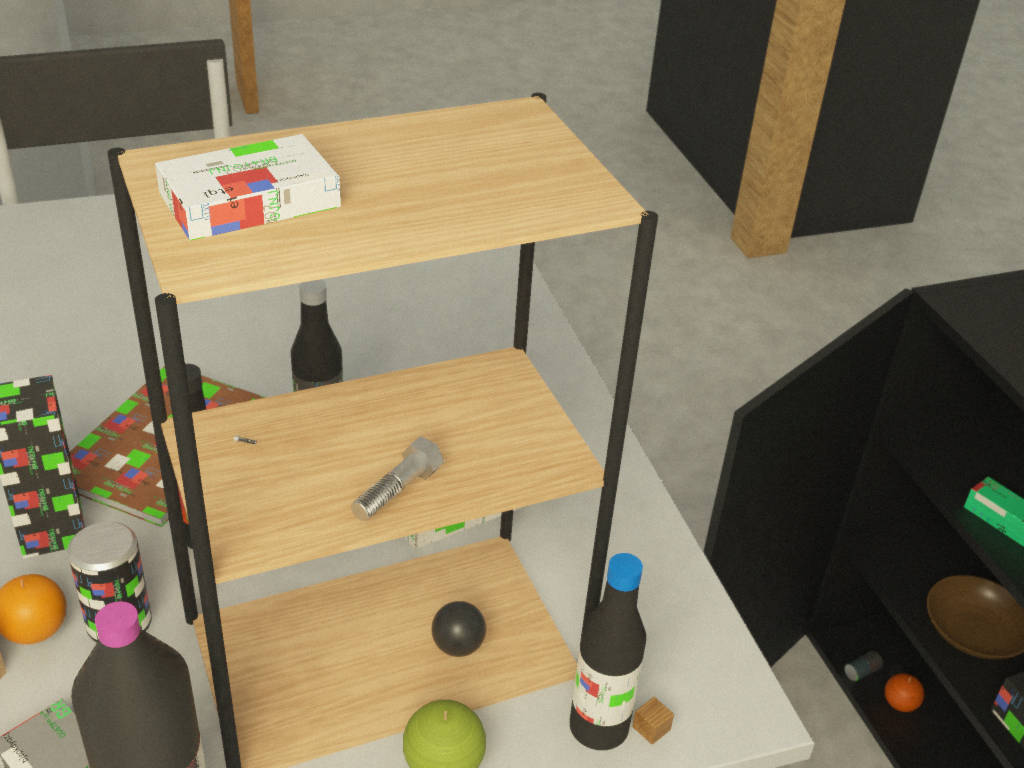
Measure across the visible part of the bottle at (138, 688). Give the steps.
Physical size ≈ 8.6 cm
Edges: (72, 700), (190, 679)
Size in the image = √((190 − 72)² + (700 − 679)²) = 120 px
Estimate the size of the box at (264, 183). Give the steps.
Physical size ≈ 12.0 cm
Edges: (166, 203), (333, 170)
Size in the image = √((333 − 166)² + (203 − 170)²) = 170 px
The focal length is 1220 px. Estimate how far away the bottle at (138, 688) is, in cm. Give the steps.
Depth = focal length × physical size / size in the image = 1220 × 8.6 / 120 = 87.4 cm
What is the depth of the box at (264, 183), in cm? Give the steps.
Depth = focal length × physical size / size in the image = 1220 × 12.0 / 170 = 86.1 cm
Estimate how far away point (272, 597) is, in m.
1.315
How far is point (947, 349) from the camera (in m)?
1.877
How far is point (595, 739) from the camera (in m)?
1.185
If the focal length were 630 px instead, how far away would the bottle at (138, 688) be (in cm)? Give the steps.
Depth = focal length × physical size / size in the image = 630 × 8.6 / 120 = 45.1 cm
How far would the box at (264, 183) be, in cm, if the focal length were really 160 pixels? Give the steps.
Depth = focal length × physical size / size in the image = 160 × 12.0 / 170 = 11.3 cm
